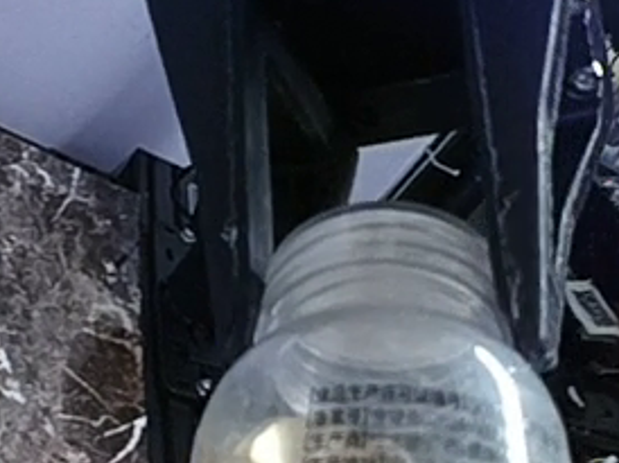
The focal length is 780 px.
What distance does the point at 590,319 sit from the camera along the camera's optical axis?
10.326ft

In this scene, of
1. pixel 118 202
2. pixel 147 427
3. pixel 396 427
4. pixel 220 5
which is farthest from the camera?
pixel 118 202

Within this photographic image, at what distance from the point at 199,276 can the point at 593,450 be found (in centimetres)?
57.3

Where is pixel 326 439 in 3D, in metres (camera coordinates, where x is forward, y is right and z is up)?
(0.082, 0.002, -0.022)

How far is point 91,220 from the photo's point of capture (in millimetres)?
660

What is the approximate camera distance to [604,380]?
317.2 cm

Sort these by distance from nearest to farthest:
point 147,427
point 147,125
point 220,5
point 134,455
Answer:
point 220,5 < point 134,455 < point 147,427 < point 147,125

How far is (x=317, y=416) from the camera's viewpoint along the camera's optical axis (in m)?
0.085

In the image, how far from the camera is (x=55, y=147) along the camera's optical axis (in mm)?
770

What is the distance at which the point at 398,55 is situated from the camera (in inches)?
6.61

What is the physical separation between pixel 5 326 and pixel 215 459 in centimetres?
46.9

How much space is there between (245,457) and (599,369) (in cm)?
338.3

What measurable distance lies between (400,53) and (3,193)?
520mm

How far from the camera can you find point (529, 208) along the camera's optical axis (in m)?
0.110

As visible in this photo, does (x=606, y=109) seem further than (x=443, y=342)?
Yes

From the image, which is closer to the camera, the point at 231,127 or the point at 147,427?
the point at 231,127

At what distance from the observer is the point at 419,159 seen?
2.864ft

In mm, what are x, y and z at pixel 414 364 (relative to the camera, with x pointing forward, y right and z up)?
(89, 12, -16)

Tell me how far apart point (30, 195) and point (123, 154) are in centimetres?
17.7

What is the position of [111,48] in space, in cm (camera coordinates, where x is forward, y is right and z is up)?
(71.5, -19.1, 17.3)

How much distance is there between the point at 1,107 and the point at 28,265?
0.235 metres

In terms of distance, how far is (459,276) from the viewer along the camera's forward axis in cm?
10.7

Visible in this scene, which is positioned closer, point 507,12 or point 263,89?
point 507,12
